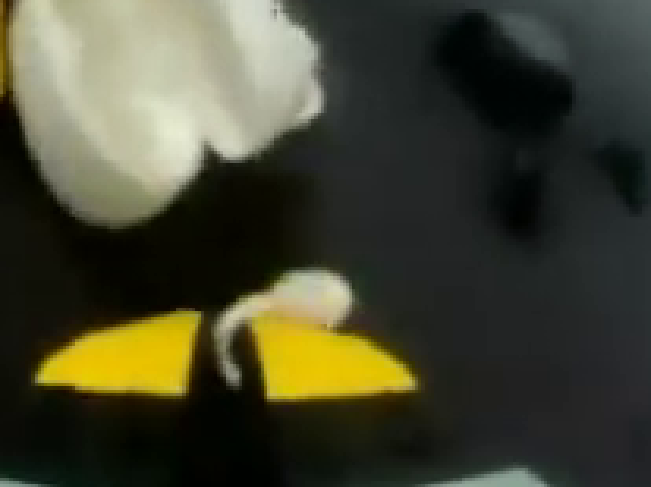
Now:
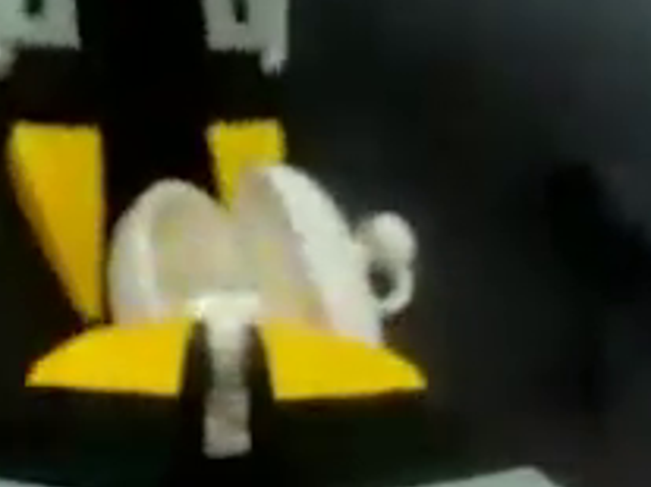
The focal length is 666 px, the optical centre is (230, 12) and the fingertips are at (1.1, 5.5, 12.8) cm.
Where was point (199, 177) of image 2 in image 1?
out of view
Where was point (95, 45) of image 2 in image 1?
out of view
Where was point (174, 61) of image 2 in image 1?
out of view
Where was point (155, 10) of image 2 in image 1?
out of view
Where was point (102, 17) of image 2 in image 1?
out of view
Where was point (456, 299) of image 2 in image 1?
[368, 130]
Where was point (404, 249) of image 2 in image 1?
[310, 56]
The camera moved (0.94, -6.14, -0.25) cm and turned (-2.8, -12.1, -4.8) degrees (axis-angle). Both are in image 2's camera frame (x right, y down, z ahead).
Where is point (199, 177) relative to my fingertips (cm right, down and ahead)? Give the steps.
Match in image 1: out of view, so can't triangulate
Depth ≈ 16.3 cm
Right of the camera = (x - centre x) × depth / focal length = (199 - 230) × 16.3 / 666 = -0.8 cm
Down from the camera = (y - centre y) × depth / focal length = (177 - 12) × 16.3 / 666 = 4.0 cm
Offset = (right, down, depth) - fingertips = (-0.8, 4.0, 16.3) - (1.1, 5.5, 12.8) = (-1.9, -1.5, 3.5) cm
Would the fingertips close on that exact spot? no
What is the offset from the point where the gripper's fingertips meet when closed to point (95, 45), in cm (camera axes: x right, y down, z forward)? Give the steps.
Match in image 1: out of view, so can't triangulate
Depth ≈ 16.9 cm
Right of the camera = (x - centre x) × depth / focal length = (95 - 230) × 16.9 / 666 = -3.4 cm
Down from the camera = (y - centre y) × depth / focal length = (45 - 12) × 16.9 / 666 = 0.8 cm
Offset = (right, down, depth) - fingertips = (-3.4, 0.8, 16.9) - (1.1, 5.5, 12.8) = (-4.5, -4.7, 4.1) cm
Would the fingertips close on that exact spot? no
